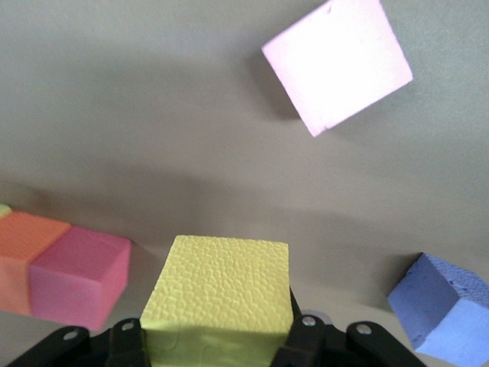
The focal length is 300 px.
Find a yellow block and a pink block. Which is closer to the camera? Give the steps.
Yellow block: pixel (218, 294), depth ~ 11.8 cm
Pink block: pixel (338, 61), depth ~ 16.1 cm
Compare the depths: 11.8 < 16.1
Answer: yellow block
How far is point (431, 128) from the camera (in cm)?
22.7
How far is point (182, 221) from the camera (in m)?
0.275
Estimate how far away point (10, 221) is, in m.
0.269
